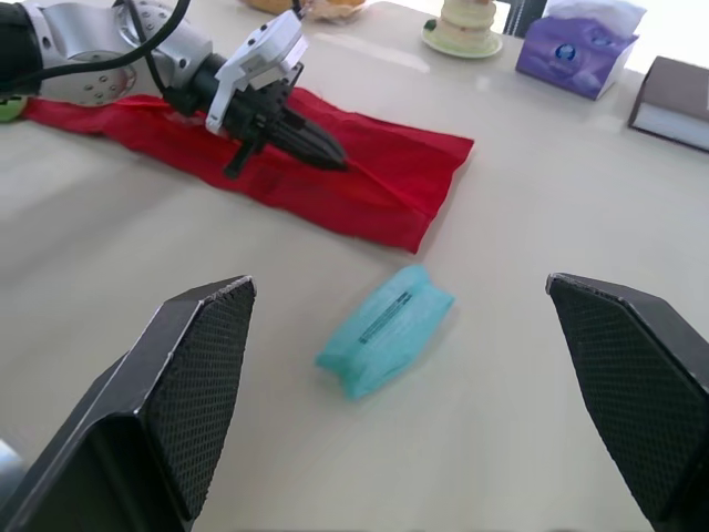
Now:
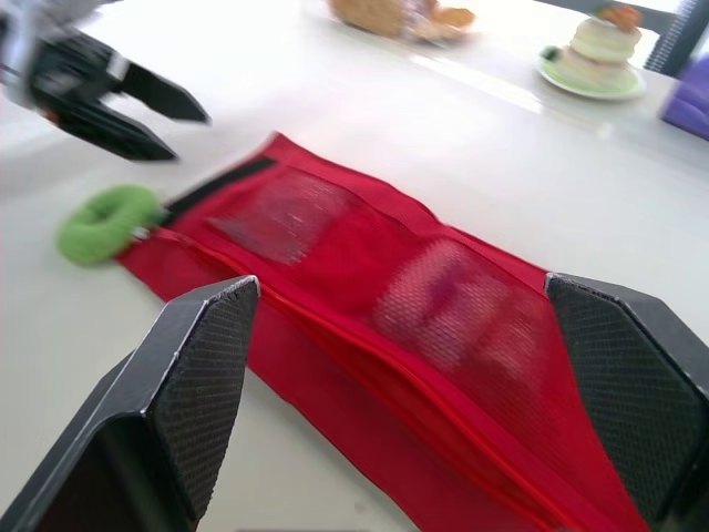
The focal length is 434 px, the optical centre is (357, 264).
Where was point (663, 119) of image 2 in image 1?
[518, 70]
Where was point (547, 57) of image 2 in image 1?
[430, 28]
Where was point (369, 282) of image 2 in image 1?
[319, 202]
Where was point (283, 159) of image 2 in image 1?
hidden
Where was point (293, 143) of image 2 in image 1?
hidden
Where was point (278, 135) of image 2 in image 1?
hidden
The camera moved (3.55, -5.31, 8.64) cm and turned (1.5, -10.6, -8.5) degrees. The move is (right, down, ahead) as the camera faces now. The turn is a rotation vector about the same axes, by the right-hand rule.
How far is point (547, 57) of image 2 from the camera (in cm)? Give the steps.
Same point in image 1: (430, 28)
Lens distortion: small
Without the rotation = (430, 28) rotated by (-1.5, 10.6, 8.5) degrees = (550, 49)
Shift in y = 49 - 57 = -8 px, too small to triangulate
Estimated depth ~ 51.4 cm
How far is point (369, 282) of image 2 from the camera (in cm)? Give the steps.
Same point in image 1: (319, 202)
Lens distortion: small
Without the rotation = (319, 202) rotated by (-1.5, 10.6, 8.5) degrees = (408, 214)
Shift in y = 214 - 282 = -68 px
Pixels from centre = 214 - 264 = -50 px
Depth = (focal length * move down - pixels from centre * move ahead) / shift = (434 * (-5.31) - (-50) * 8.64) / (-68) = (-2304.54 - (-432)) / (-68) = -1872.54 / (-68) = 27.5 cm
